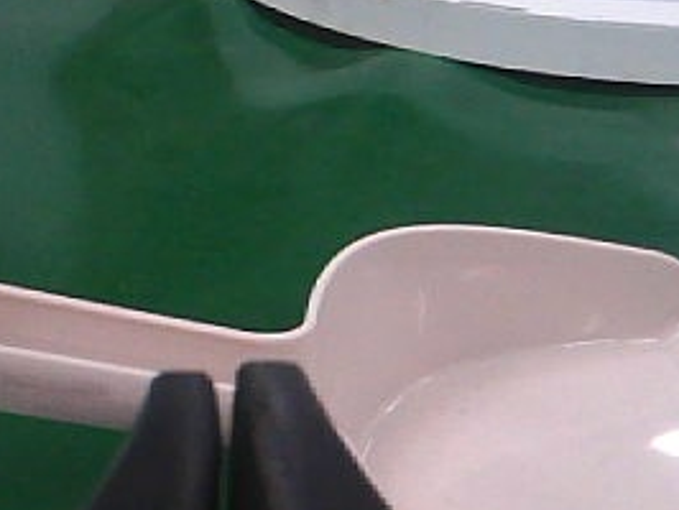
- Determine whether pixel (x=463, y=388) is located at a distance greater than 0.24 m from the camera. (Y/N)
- Y
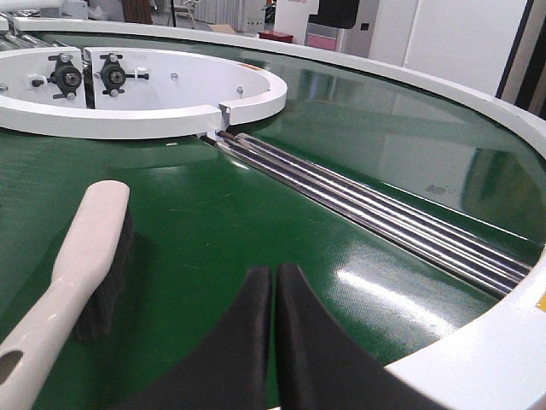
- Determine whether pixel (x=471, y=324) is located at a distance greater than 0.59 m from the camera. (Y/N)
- N
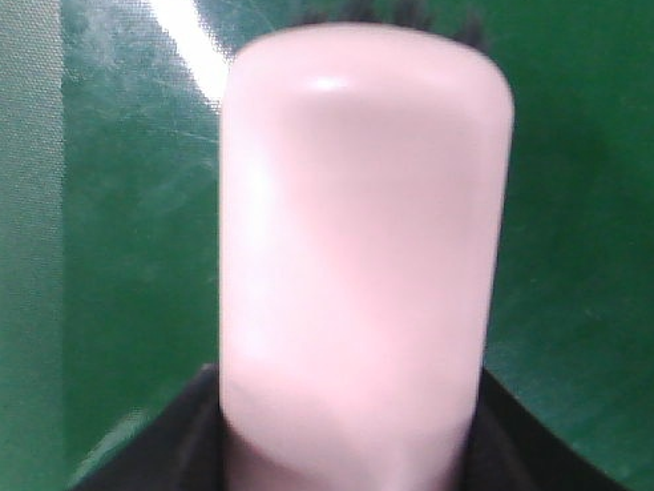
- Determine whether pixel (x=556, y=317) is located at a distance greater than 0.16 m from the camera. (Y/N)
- Y
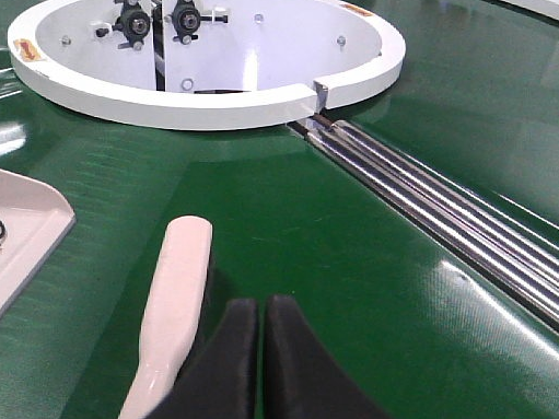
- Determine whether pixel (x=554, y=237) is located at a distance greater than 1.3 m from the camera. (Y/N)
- N
